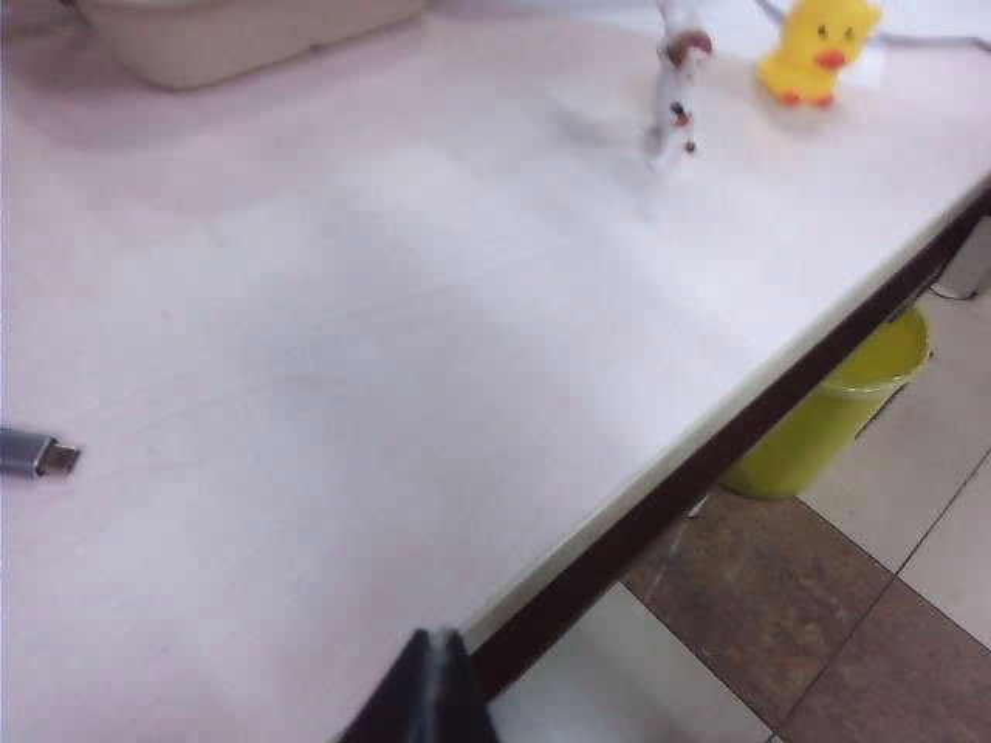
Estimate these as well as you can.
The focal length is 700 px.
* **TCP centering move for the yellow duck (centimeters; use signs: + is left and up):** -14.4, +5.9
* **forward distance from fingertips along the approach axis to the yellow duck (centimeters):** 27.7
